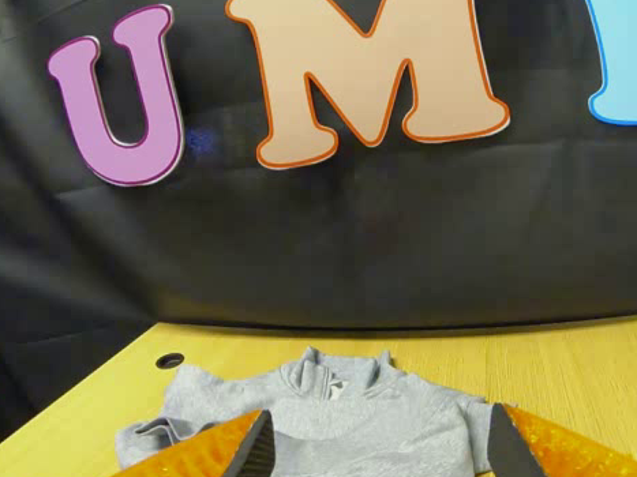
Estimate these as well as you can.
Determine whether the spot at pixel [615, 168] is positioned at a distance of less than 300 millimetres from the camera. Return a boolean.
False
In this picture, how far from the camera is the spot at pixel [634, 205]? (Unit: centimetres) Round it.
The spot at pixel [634, 205] sits about 54 centimetres away.
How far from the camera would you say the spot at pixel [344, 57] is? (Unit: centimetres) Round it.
That's 58 centimetres.
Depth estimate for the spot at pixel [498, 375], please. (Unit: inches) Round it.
It's about 22 inches away.
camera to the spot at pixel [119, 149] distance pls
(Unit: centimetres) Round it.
I'd say 68 centimetres.
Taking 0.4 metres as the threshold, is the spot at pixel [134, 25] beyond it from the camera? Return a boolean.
True
